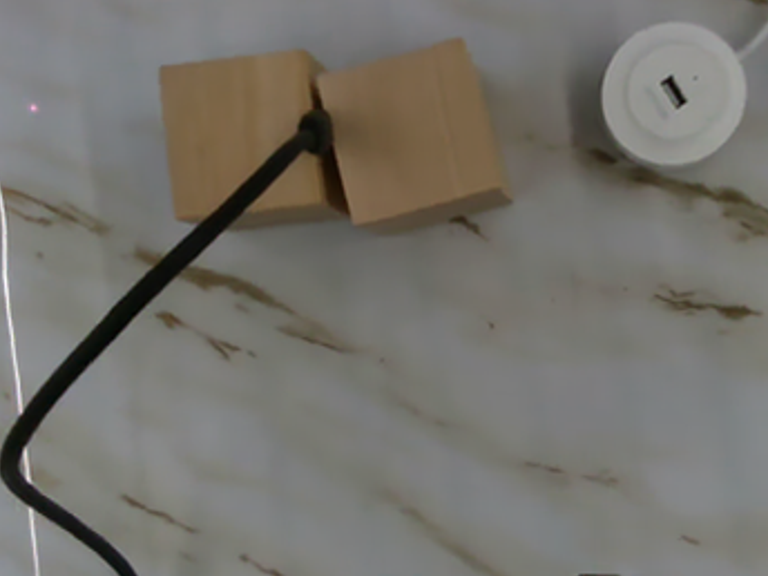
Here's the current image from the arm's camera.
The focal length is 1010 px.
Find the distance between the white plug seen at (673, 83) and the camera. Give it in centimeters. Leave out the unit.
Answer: 42.0
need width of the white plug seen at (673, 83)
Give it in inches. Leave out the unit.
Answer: 2.3
